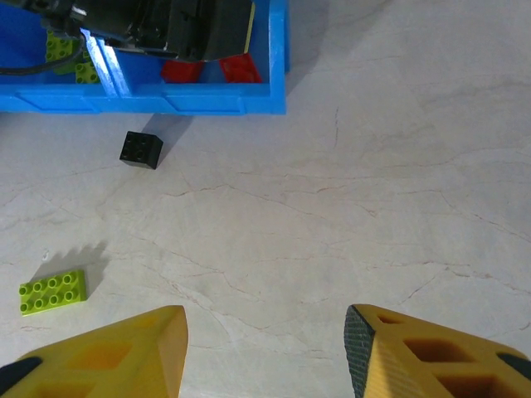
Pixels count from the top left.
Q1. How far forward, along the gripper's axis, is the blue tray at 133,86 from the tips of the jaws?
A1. The remaining forward travel before the fingers are even with the blue tray is 24.4 centimeters.

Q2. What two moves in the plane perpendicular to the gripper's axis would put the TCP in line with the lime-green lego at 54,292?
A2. To center the lime-green lego at 54,292 on the tool axis, the gripper moves 20.7 centimeters left and 15.0 centimeters down.

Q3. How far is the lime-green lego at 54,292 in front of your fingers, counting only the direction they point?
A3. Ignoring sideways offset, the lime-green lego at 54,292 is ahead of the fingertips along the tool axis by 17.7 centimeters.

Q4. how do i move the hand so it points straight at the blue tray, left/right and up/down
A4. To line the gripper up with the blue tray, it should move 12.0 centimeters left and 3.5 centimeters up.

